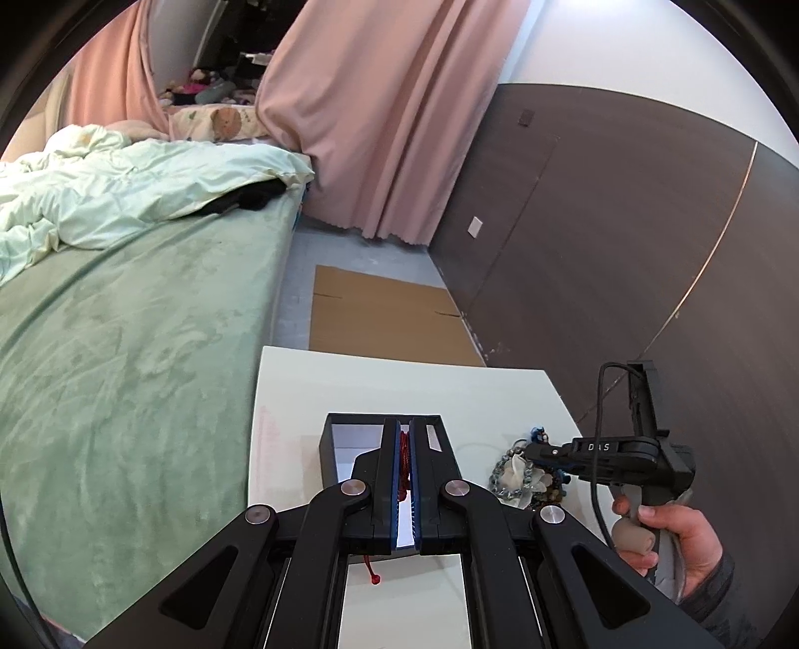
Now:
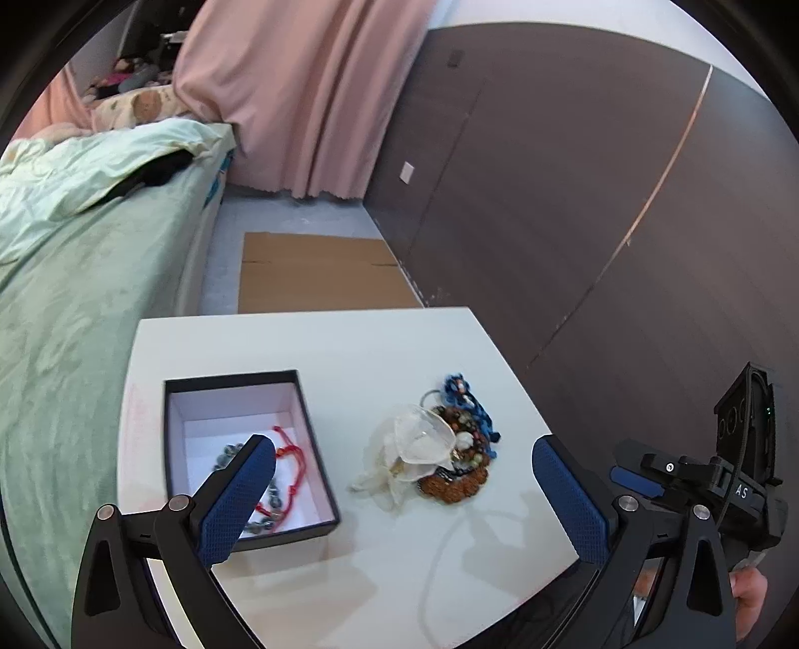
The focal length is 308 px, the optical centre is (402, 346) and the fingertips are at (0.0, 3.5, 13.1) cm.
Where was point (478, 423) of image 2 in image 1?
[555, 467]
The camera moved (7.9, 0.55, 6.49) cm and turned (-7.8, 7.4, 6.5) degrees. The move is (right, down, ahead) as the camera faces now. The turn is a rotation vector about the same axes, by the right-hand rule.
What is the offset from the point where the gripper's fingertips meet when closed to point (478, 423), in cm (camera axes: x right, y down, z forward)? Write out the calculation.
Same point in image 1: (555, 467)
Lens distortion: too large to triangulate
Estimated depth: about 28.5 cm
Right of the camera: about 7.4 cm
Down from the camera: about 7.4 cm
From the fingertips = (right, down, depth) - fingertips = (7.4, 7.4, 28.5) - (0.0, 3.5, 13.1) = (7.4, 3.9, 15.4) cm
If I closed now, would that point be between the fingertips? no
